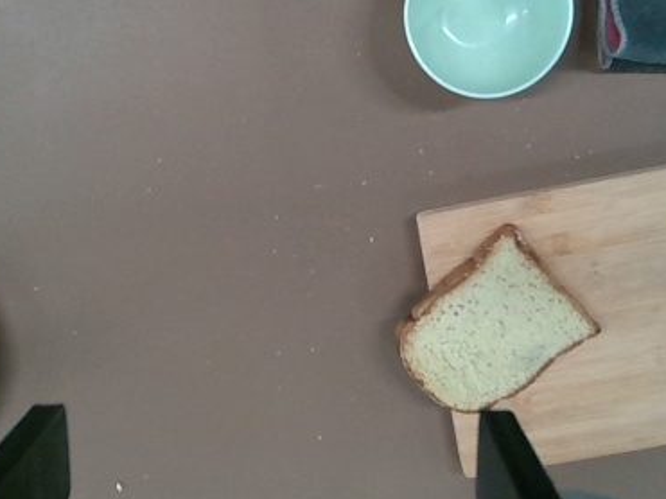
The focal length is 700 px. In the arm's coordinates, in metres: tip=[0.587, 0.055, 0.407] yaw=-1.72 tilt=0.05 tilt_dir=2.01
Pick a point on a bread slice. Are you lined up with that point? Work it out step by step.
Bread slice: at (498, 318)
Spot straight below the gripper: (328, 174)
Gap right in the picture ~ 0.135 m
Gap up in the picture ~ -0.113 m
Picture right, in the arm's axes = (cos(yaw), sin(yaw)) = (cos(-1.72), sin(-1.72)) = (-0.149, -0.989)
Picture up, in the arm's axes = (-sin(yaw), cos(yaw)) = (0.989, -0.149)
Move = gap right * picture right + gap up * picture up = 0.135 * (-0.149, -0.989) + (-0.113) * (0.989, -0.149) = (-0.132, -0.117) m
Target = tip + move = (0.587, 0.055) + (-0.132, -0.117) = (0.455, -0.062) m
Distance to move = sqrt((-0.132)**2 + (-0.117)**2) = 0.176 m
Lined up (within 0.02 m)? 0.176 >= 0.02, so no
